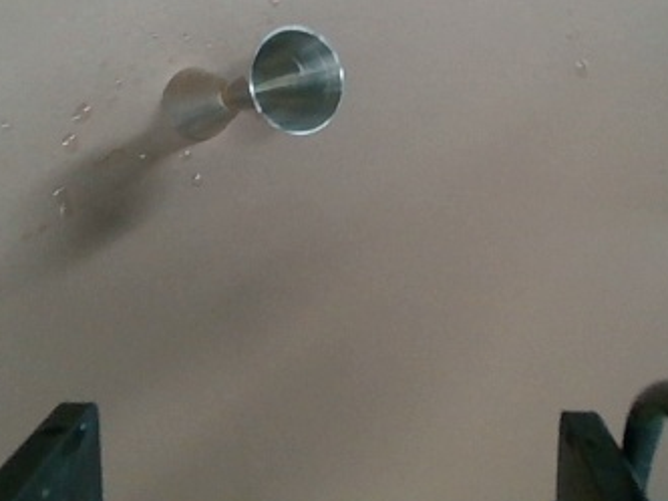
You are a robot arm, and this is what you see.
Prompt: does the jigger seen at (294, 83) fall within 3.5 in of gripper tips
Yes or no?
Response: no

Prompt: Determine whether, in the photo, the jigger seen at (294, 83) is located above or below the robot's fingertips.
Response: above

